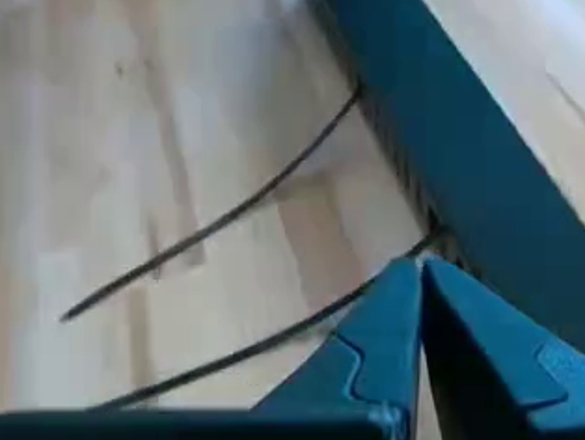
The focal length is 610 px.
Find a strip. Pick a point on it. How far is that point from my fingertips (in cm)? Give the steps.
Where the fingertips would meet: pixel (426, 287), depth ~ 10.9 cm
Strip: pixel (461, 144), depth ~ 27.3 cm
Ahead = object depth - fingertip depth = 27.3 - 10.9 = 16.4 cm
Right of the fingertips ~ 3.1 cm
Down from the fingertips ~ -3.6 cm
Total distance = sqrt(ahead**2 + right**2 + down**2) = sqrt(16.4**2 + 3.1**2 + (-3.6)**2) = 17.1 cm
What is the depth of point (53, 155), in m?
0.368
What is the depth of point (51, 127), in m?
0.383
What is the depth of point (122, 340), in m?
0.288
